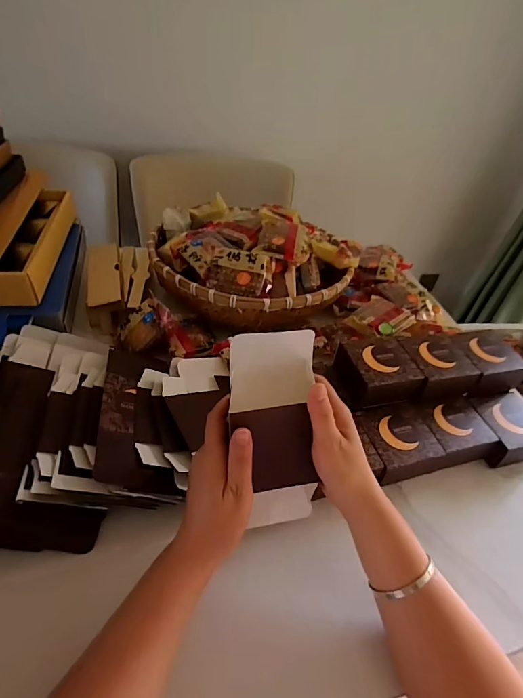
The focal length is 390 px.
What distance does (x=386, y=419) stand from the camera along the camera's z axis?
50.5 centimetres

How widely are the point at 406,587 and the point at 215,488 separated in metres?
0.192

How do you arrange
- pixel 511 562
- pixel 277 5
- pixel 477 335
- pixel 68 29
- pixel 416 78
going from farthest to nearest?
pixel 416 78 > pixel 277 5 > pixel 68 29 > pixel 477 335 > pixel 511 562

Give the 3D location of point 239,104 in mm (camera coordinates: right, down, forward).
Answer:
(-75, -835, 1334)

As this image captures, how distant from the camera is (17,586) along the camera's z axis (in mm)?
376

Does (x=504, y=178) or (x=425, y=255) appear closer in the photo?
(x=504, y=178)

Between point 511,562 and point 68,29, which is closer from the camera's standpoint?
point 511,562

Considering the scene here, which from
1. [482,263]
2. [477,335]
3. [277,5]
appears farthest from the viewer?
[482,263]

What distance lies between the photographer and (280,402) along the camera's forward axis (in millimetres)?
355

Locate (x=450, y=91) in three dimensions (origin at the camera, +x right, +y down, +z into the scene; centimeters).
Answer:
(65.5, -88.9, 134.7)

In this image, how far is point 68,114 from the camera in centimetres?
112.8

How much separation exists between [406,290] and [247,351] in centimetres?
44.6

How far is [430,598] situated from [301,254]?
0.457m

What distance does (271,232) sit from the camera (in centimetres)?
61.7

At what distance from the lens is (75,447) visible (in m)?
0.411

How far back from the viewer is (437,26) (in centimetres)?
124.8

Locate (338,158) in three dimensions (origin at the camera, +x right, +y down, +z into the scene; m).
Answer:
(0.291, -0.721, 1.474)

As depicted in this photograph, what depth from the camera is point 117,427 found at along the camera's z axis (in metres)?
0.434

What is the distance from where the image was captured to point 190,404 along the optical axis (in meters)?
0.481

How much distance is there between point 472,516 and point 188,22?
4.672ft

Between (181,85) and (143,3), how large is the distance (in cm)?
22.0

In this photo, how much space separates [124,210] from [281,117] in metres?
0.710

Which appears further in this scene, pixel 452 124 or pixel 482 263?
pixel 482 263
